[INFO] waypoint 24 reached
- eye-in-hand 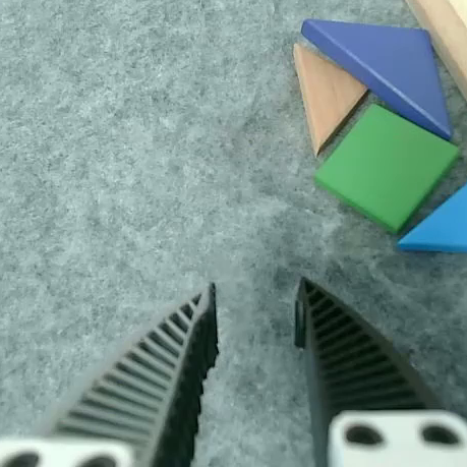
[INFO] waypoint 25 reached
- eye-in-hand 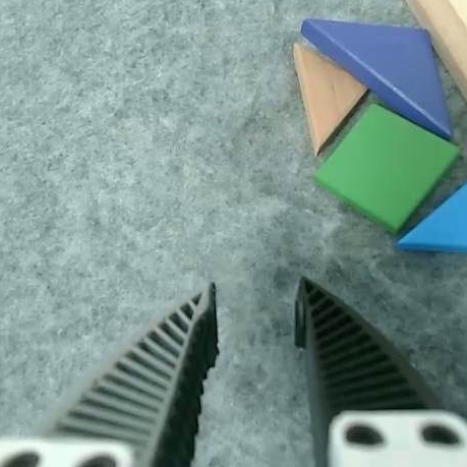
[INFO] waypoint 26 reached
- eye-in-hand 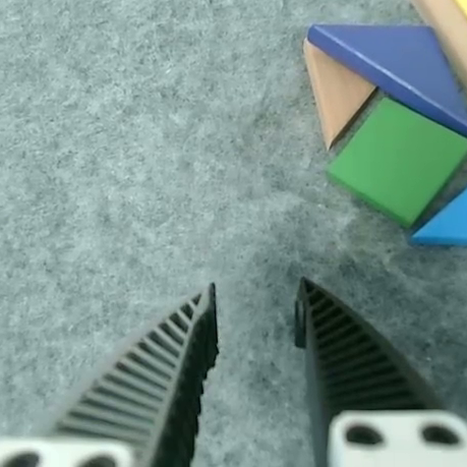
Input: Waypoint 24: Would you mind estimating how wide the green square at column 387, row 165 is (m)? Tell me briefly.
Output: Roughly 0.033 m.
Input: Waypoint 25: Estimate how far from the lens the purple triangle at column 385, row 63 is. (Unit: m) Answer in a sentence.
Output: The purple triangle at column 385, row 63 sits about 0.157 m away.
